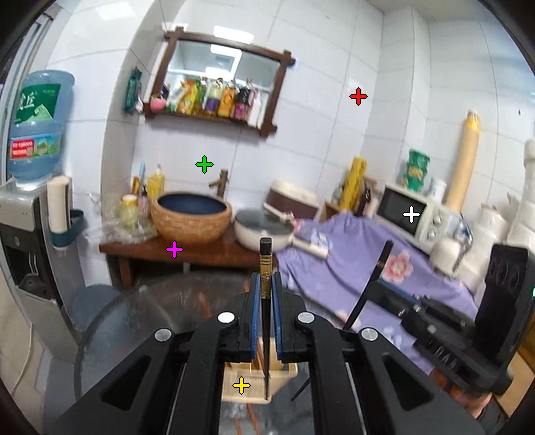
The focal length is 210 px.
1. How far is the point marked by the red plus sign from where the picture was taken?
~117.0 centimetres
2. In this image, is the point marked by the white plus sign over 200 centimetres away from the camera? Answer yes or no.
no
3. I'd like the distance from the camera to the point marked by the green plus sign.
~108.5 centimetres
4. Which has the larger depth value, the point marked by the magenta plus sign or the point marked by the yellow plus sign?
the point marked by the magenta plus sign
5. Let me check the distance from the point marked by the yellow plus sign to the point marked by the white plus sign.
~104.5 centimetres
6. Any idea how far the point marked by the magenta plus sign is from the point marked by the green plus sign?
~54.3 centimetres
